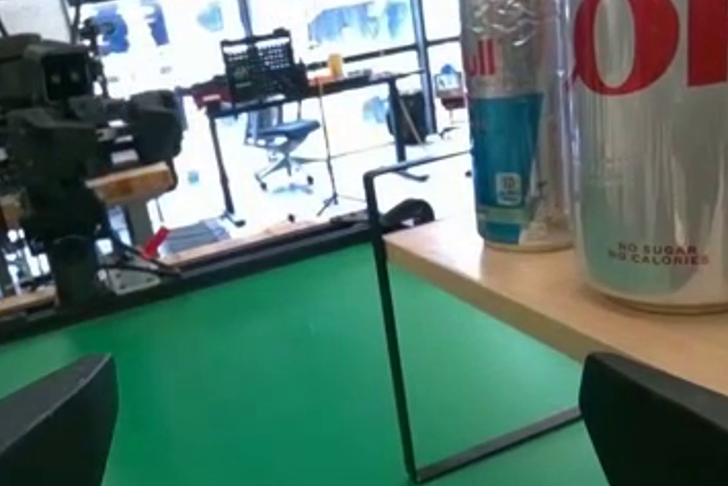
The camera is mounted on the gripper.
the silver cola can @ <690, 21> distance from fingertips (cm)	13.5
